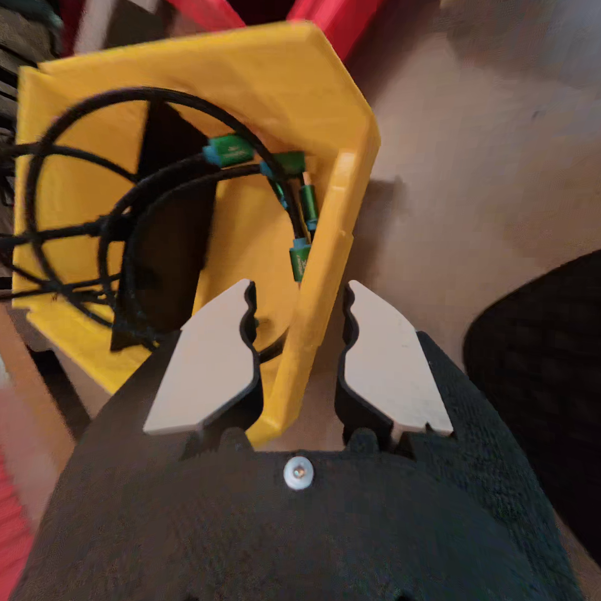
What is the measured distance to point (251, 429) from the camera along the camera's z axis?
0.537 feet

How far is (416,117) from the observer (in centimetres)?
17.2

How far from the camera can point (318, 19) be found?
145 mm

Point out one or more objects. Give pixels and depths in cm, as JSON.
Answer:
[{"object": "yellow bin", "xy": [227, 74], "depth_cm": 13.2}, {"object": "table", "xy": [487, 162], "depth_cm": 15.5}, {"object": "black divider", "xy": [169, 221], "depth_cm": 20.9}]

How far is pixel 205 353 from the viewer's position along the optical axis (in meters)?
0.08

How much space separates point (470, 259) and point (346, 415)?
143mm

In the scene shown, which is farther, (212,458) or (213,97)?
(213,97)

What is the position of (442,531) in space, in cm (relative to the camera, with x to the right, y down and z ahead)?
(2.4, 3.9, 4.3)

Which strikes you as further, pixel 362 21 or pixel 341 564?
pixel 362 21

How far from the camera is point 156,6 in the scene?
0.28m

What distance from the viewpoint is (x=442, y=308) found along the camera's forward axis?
6.70 inches

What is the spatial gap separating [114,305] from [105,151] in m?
0.17

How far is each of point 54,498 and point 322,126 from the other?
18.3 centimetres

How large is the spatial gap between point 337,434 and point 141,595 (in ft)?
0.64

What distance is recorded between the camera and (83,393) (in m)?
0.41

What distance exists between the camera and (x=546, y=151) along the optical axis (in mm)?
143

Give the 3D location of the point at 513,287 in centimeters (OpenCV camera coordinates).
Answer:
(12.8, -0.8, 15.2)

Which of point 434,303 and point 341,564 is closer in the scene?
point 341,564
